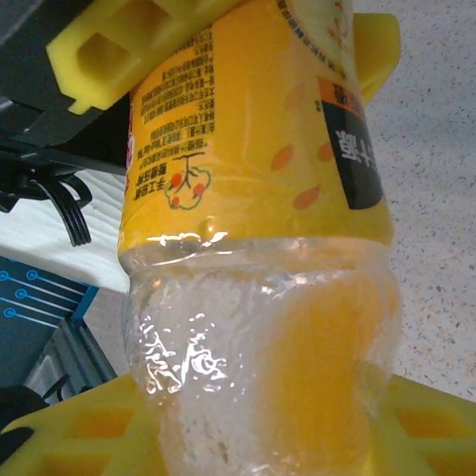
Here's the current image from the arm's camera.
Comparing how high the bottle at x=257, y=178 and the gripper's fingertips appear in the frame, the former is higher.
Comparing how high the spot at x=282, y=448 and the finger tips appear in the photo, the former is lower.
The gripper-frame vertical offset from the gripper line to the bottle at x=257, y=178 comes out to 5.2 cm up.
